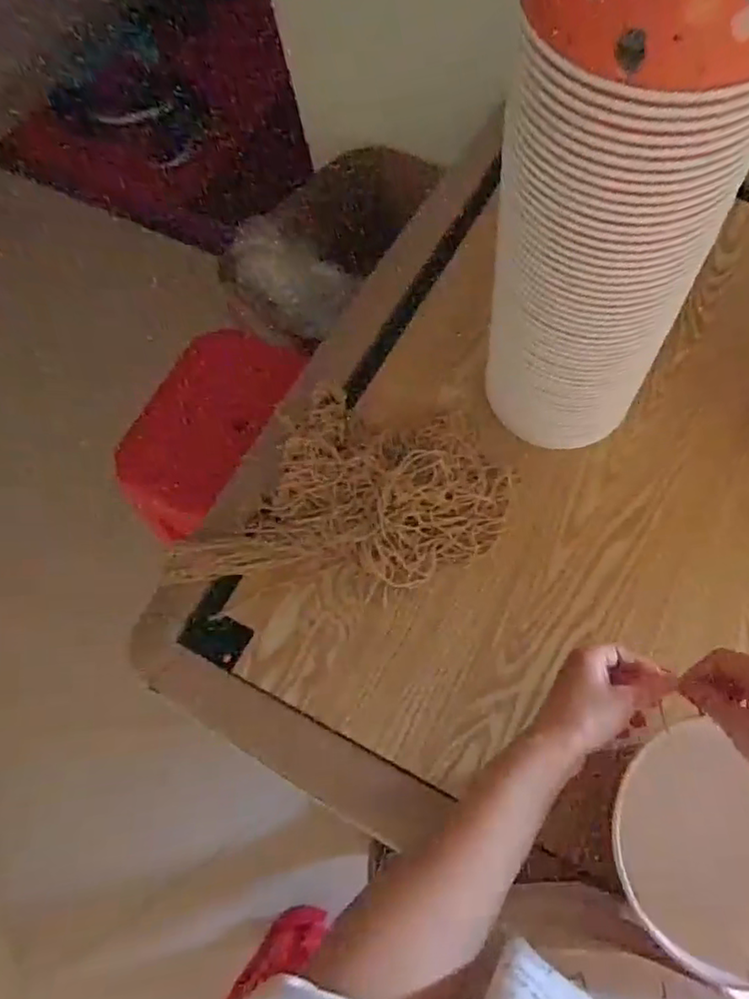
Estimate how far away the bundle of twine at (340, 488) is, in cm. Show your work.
Edge pixels: (182, 544), (481, 553)
Physical size ≈ 30.5 cm
Size in the image = √((481 - 182)² + (553 - 544)²) = 299 px
Focal length ≈ 620 px
Depth = focal length × physical size / size in the image = 620 × 30.5 / 299 = 63.2 cm
